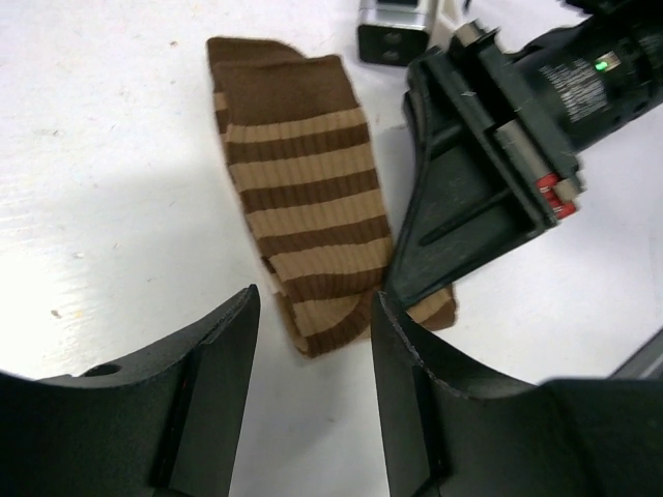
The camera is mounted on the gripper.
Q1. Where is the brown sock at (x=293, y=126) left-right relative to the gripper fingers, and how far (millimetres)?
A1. 13 millimetres left

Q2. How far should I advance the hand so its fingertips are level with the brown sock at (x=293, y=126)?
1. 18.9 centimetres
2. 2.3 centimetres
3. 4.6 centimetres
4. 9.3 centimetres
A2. 4.

